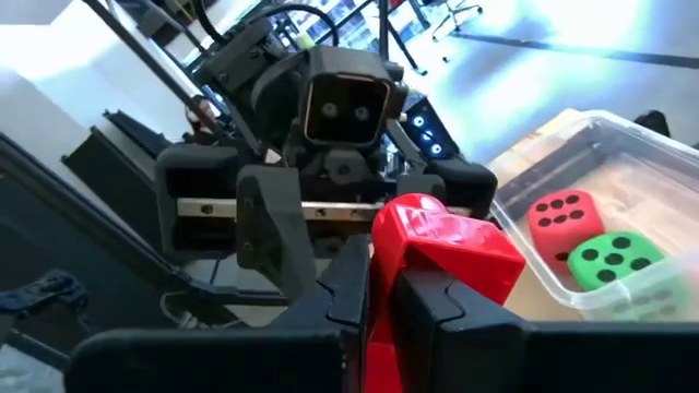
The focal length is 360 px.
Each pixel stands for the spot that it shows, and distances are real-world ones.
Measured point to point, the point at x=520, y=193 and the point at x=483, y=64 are three hundred eleven centimetres apart.
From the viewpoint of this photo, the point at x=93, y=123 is three hundred twenty-three centimetres away.
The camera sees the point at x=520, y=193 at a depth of sixty-two centimetres.
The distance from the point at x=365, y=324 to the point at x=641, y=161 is sixty-five centimetres.
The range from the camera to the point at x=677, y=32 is two hundred centimetres.
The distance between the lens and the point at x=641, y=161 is fifty-four centimetres.
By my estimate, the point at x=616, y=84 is two hundred centimetres from the camera.
